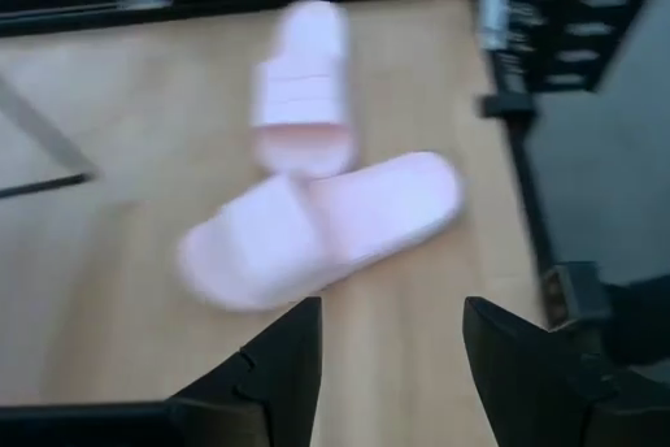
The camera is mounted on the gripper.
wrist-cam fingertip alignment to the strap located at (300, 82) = left: 3 inches; up: 2 inches
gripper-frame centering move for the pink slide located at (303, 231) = left: 2 inches; down: 2 inches
